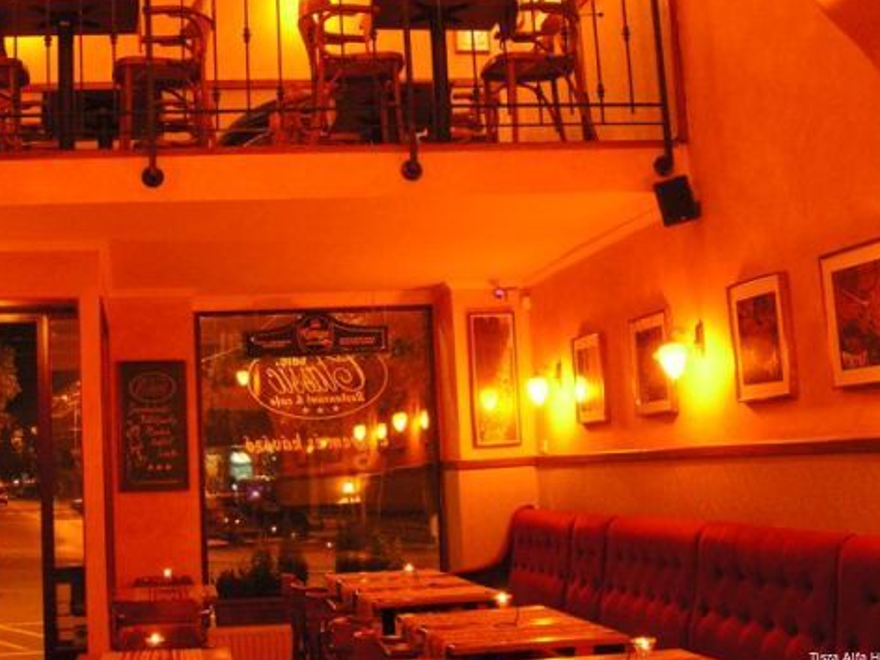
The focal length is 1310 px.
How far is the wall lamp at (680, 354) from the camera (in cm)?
575.2
